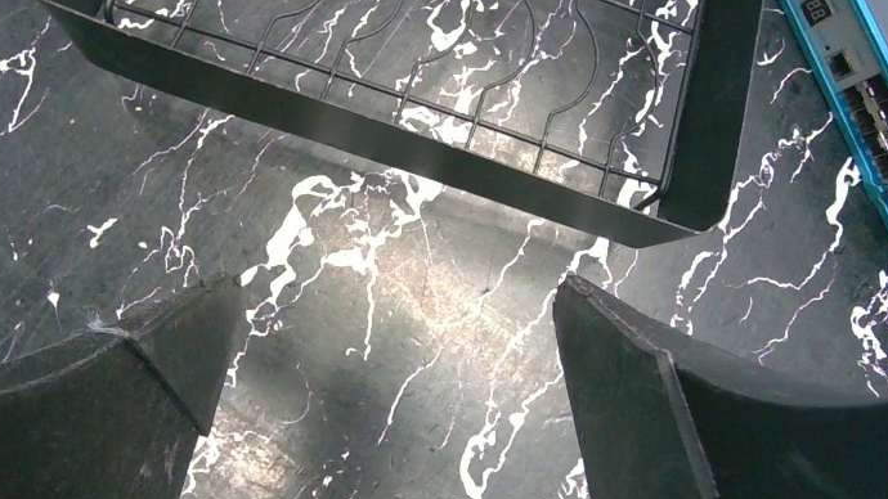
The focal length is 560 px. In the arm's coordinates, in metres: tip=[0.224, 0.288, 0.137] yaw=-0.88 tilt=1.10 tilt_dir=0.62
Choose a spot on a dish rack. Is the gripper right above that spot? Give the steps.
Dish rack: at (503, 46)
Spot straight below the gripper: (368, 313)
Error right in the image ≈ 0.071 m
Error up in the image ≈ 0.144 m
Image right, in the arm's axes = (cos(yaw), sin(yaw)) = (cos(-0.88), sin(-0.88)) = (0.637, -0.771)
Image up, in the arm's axes = (-sin(yaw), cos(yaw)) = (0.771, 0.637)
Move = error right × image right + error up × image up = 0.071 × (0.637, -0.771) + 0.144 × (0.771, 0.637) = (0.156, 0.037) m
Goal = tip + move = (0.224, 0.288) + (0.156, 0.037) = (0.380, 0.325) m
Distance to move = √(0.156² + 0.037²) = 0.160 m
Lined up (within 0.02 m)? 0.160 ≥ 0.02, so no
